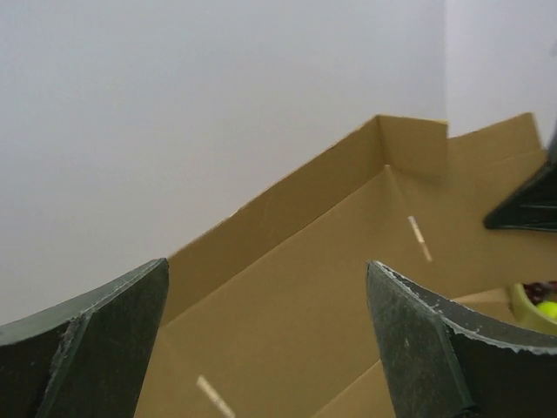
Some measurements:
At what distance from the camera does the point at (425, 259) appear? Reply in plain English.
Approximately 37.0 cm.
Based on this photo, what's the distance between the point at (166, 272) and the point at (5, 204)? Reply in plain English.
Around 48.1 cm, point to point.
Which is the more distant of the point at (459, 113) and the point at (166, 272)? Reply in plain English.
The more distant is the point at (459, 113).
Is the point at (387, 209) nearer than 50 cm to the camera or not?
Yes
